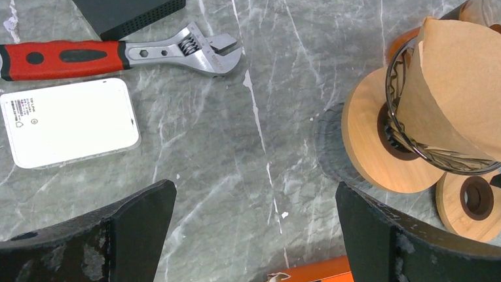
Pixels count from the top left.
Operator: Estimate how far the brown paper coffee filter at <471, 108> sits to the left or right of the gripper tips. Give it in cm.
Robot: 15.8 cm to the right
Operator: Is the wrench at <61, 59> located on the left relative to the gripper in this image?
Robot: yes
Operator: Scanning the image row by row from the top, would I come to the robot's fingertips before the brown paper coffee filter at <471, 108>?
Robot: no
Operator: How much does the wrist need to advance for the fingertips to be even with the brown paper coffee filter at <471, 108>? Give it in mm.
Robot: around 77 mm
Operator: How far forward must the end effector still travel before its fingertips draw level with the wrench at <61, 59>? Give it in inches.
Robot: around 6.2 in
